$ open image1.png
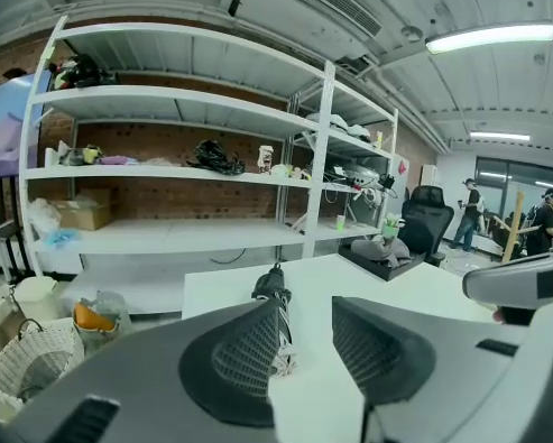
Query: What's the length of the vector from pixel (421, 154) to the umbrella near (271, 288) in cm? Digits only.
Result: 451.6
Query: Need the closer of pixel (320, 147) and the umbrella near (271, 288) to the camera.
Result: umbrella near (271, 288)
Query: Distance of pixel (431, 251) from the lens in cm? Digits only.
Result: 109.8
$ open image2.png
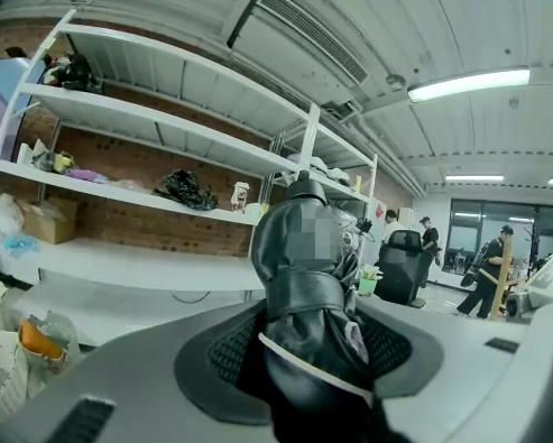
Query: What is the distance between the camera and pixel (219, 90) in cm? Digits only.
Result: 102.6
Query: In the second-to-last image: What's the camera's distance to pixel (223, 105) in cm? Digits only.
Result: 82.4
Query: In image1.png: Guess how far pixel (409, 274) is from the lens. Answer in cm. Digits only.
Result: 44.4
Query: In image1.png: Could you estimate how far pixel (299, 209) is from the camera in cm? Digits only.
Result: 193.7
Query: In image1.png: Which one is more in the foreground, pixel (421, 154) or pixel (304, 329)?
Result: pixel (304, 329)
